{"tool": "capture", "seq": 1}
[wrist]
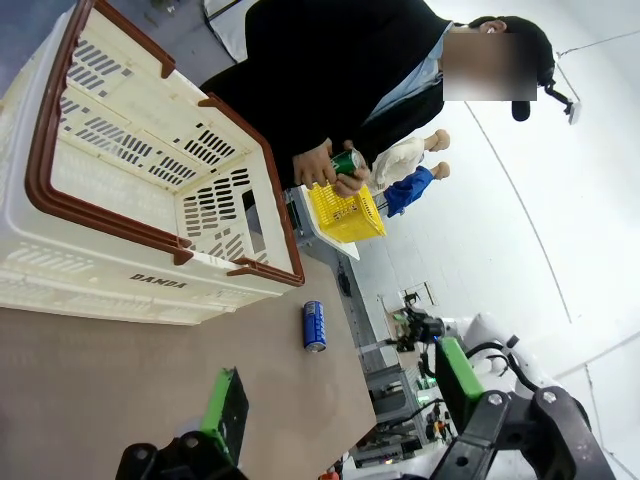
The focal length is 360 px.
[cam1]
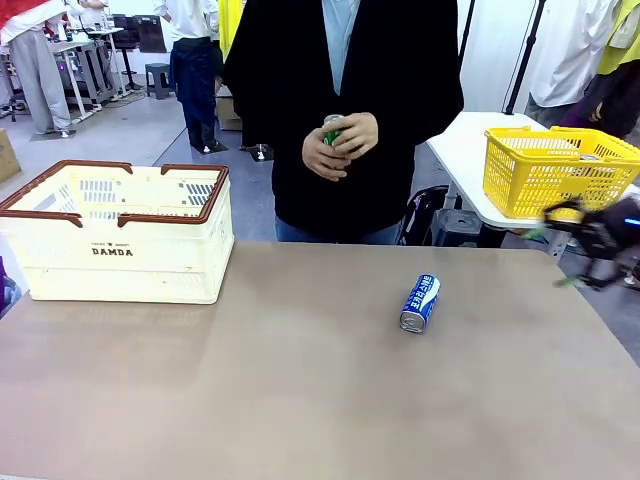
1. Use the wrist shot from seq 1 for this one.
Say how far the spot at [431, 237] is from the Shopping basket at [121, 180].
4.32 metres
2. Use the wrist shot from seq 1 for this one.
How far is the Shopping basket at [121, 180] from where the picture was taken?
0.50 metres
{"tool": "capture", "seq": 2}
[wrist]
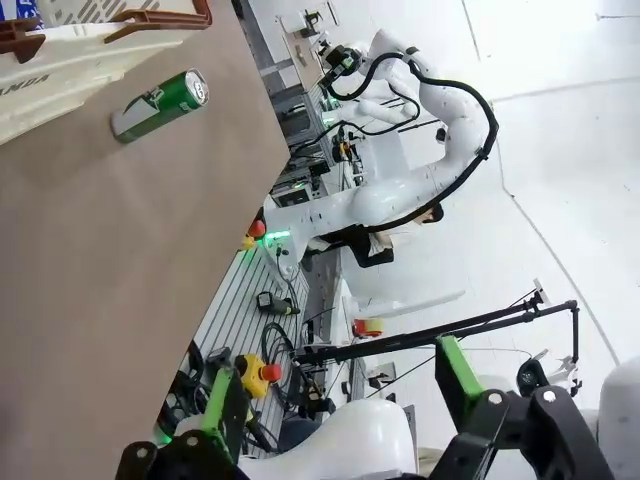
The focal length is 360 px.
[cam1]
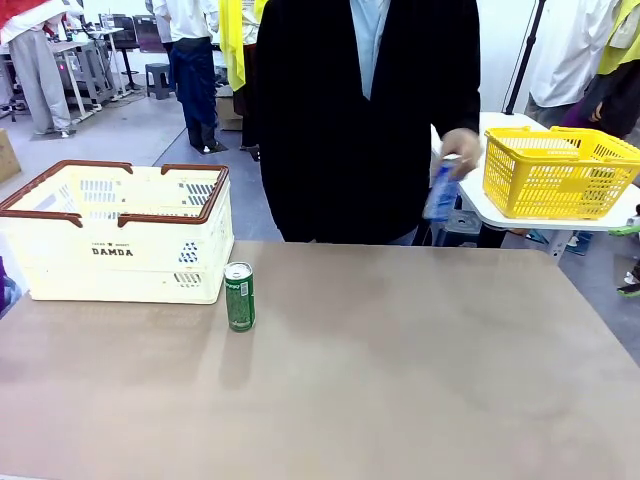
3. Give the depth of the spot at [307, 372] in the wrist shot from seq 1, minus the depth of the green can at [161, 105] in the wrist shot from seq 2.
0.45 metres
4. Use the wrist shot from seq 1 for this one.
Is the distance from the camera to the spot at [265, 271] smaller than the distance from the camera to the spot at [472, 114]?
yes
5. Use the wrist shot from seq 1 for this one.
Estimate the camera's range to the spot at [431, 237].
4.46 metres
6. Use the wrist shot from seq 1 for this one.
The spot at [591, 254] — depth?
3.47 metres
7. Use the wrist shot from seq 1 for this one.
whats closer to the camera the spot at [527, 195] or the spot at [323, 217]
the spot at [323, 217]
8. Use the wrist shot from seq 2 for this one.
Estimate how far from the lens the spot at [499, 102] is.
3.78 metres
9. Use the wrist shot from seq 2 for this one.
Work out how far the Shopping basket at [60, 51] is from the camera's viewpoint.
0.15 metres
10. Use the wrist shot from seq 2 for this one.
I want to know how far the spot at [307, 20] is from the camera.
2.29 metres
